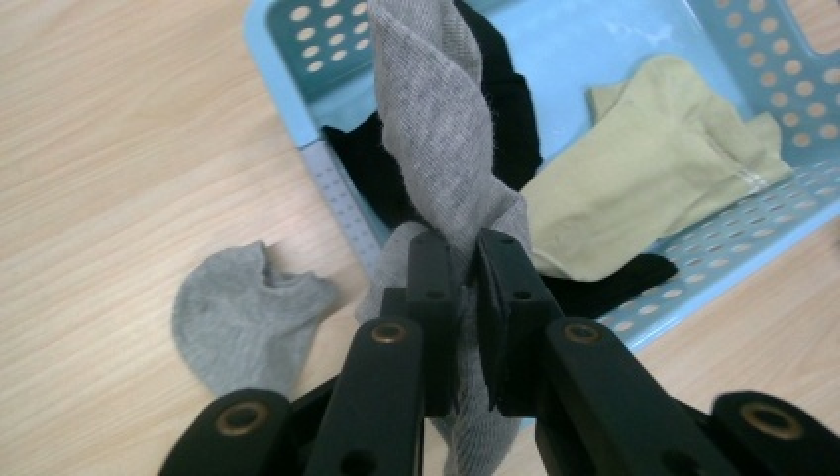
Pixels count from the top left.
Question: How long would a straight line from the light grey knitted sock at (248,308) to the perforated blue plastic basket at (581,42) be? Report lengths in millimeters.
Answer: It comes to 265 millimeters.

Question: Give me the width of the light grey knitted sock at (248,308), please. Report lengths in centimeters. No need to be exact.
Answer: It's about 7 centimeters across.

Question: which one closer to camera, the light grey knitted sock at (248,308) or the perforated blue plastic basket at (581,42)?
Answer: The light grey knitted sock, I think.

